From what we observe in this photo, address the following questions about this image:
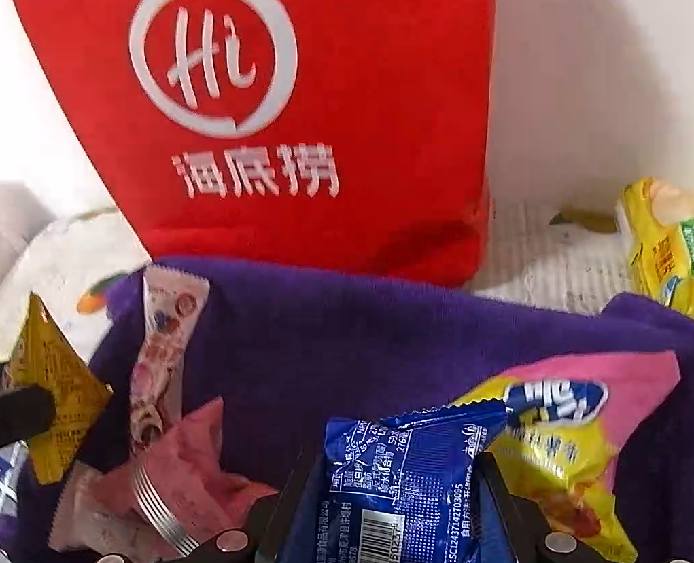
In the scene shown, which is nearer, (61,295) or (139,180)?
(139,180)

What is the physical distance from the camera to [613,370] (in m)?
0.12

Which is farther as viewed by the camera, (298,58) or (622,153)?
(622,153)

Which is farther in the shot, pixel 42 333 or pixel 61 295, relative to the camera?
pixel 61 295

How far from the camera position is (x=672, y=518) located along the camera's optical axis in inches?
4.46

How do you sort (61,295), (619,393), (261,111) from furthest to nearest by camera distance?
(61,295) > (261,111) > (619,393)

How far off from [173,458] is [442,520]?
4.18 inches

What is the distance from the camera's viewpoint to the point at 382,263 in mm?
224

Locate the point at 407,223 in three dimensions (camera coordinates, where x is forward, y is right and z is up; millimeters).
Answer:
(201, 29, 29)

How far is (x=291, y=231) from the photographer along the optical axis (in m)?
0.22

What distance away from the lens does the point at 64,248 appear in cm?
37.8

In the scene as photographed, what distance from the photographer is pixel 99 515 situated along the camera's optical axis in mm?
155

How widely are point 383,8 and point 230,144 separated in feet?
0.32

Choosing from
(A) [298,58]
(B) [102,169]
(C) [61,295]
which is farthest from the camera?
(C) [61,295]

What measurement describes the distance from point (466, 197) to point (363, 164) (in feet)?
0.16

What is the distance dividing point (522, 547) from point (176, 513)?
0.388 feet

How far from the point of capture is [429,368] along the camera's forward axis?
195 millimetres

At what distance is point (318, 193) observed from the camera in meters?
0.20

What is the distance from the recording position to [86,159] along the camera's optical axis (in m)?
0.37

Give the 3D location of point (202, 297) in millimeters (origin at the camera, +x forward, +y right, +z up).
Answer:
(231, -83, -7)

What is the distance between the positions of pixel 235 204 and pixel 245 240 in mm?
26

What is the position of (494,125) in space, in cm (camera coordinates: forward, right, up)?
(27.0, 9.9, 11.4)

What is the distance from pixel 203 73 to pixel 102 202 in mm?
325
